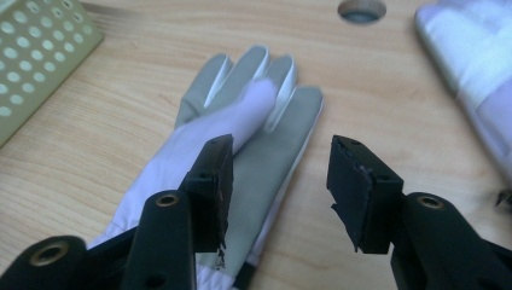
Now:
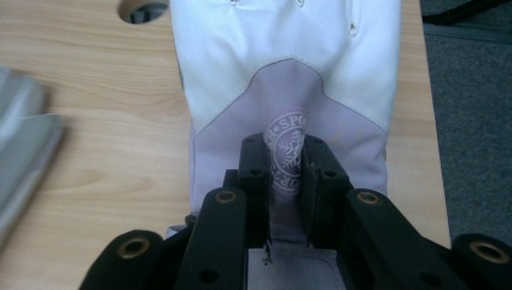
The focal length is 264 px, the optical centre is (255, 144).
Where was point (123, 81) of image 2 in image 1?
[358, 69]
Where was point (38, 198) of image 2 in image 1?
[303, 154]
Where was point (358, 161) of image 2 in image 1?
out of view
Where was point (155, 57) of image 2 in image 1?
[384, 52]
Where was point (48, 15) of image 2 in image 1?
[277, 13]
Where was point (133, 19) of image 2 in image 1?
[354, 20]
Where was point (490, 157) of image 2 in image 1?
out of view
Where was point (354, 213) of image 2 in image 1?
on the gripper
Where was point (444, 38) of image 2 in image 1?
out of view
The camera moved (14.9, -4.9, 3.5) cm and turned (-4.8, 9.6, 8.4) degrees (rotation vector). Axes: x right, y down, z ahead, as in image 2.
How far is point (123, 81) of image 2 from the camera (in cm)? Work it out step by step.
Same point in image 1: (358, 69)
Lens distortion: small
Corrected for the turn = (358, 69) rotated by (4.8, -9.6, -8.4) degrees = (299, 38)
Parallax in x = 299 - 123 = 176 px
Pixels from centre = 299 - 255 = 44 px
Depth = (focal length × move right - pixels from centre × move ahead) / parallax = (264 × 14.9 - 44 × 3.5) / 176 = (3933.6 - 154) / 176 = 3779.6 / 176 = 21.5 cm
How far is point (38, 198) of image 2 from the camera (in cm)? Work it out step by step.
Same point in image 1: (303, 154)
Lens distortion: small
Corrected for the turn = (303, 154) rotated by (4.8, -9.6, -8.4) degrees = (258, 128)
Parallax in x = 258 - 38 = 220 px
Pixels from centre = 258 - 255 = 3 px
Depth = (focal length × move right - pixels from centre × move ahead) / parallax = (264 × 14.9 - 3 × 3.5) / 220 = (3933.6 - 10.5) / 220 = 3923.1 / 220 = 17.8 cm
